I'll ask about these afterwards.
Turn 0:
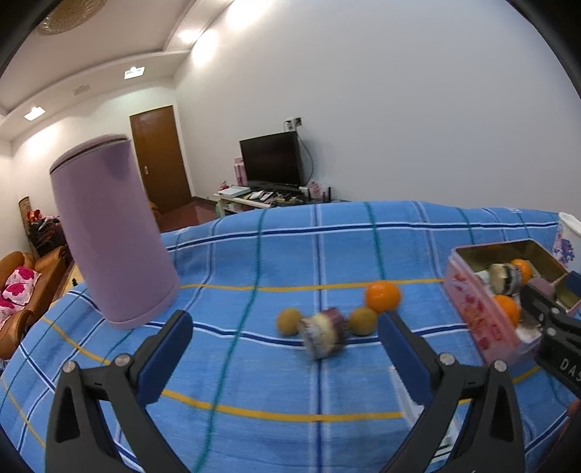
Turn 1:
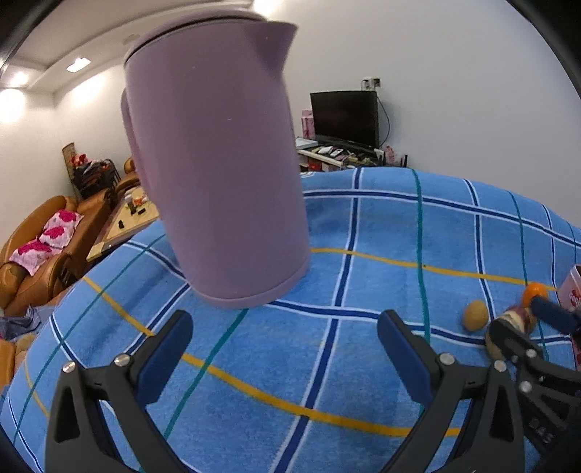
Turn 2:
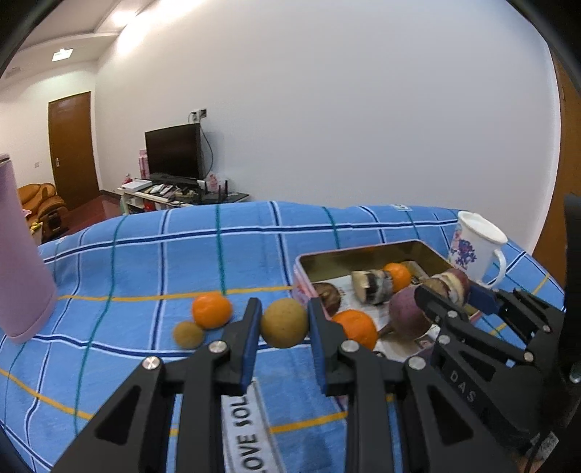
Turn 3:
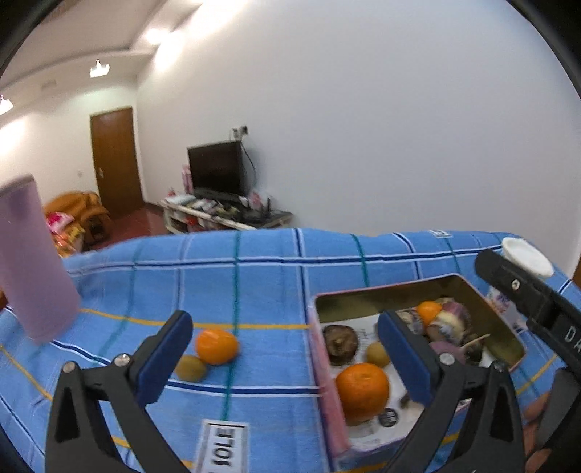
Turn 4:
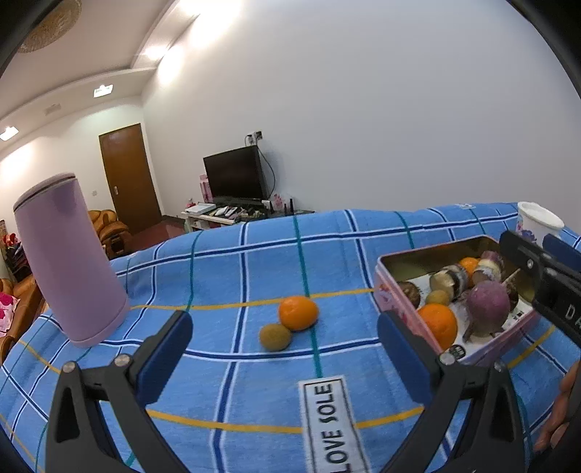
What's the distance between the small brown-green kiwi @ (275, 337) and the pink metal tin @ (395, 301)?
115 mm.

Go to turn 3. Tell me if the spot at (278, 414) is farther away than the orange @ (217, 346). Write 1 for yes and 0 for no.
0

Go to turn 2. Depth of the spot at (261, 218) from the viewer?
298 mm.

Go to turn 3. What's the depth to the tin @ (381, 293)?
218 mm.

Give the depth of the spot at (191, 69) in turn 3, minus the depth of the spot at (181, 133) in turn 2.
238 mm.

